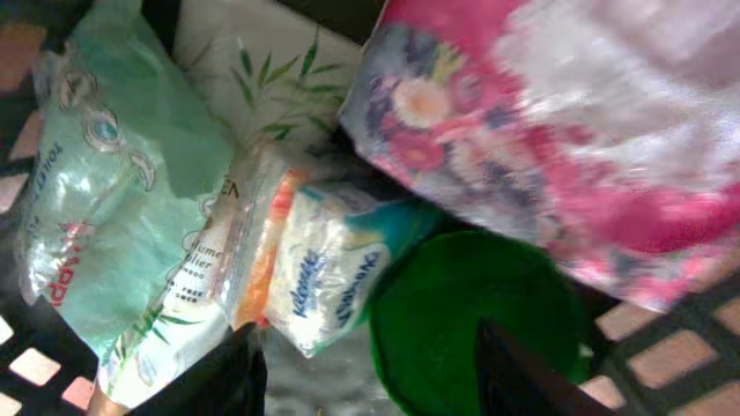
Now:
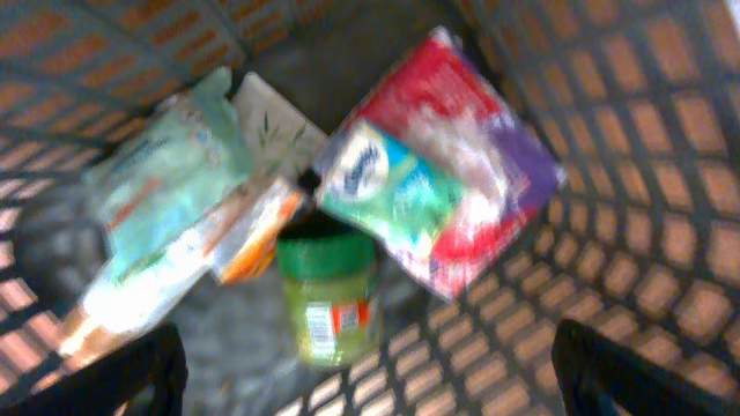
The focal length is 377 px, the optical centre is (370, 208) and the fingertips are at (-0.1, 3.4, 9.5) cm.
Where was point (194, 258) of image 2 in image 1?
[206, 303]
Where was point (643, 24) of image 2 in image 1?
out of view
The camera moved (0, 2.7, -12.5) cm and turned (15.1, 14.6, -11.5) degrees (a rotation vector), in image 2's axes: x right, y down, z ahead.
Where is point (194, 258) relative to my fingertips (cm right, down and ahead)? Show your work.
Match in image 1: (206, 303)
Lens distortion: small
With the camera's turn undone = (206, 303) rotated by (-15.1, -14.6, 11.5) degrees = (13, 390)
Disparity in x = 13 - 194 = -181 px
Pixels from centre = 13 - 370 = -357 px
Depth = (focal length · move right - pixels from centre · move ahead) / disparity = (377 · 0 - (-357) · (-12.5)) / (-181) = (0 - 4462.5) / (-181) = -4462.5 / (-181) = 24.7 cm
Right of the camera = (x - centre x) · depth / focal length = (194 - 370) · 24.7 / 377 = -11.5 cm
Down from the camera = (y - centre y) · depth / focal length = (258 - 208) · 24.7 / 377 = 3.3 cm
From the fingertips = (right, down, depth) - fingertips = (-11.5, 3.3, 24.7) - (-0.1, 3.4, 9.5) = (-11.4, -0.1, 15.2) cm
Between the fingers? no
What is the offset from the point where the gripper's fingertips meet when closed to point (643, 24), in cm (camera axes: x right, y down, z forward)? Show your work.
Match in image 1: out of view, so can't triangulate
Estimated depth ≈ 15.8 cm
Right of the camera ≈ 11.6 cm
Down from the camera ≈ -7.8 cm
From the fingertips = (right, down, depth) - fingertips = (11.6, -7.8, 15.8) - (-0.1, 3.4, 9.5) = (11.7, -11.2, 6.3) cm
Between the fingers? no
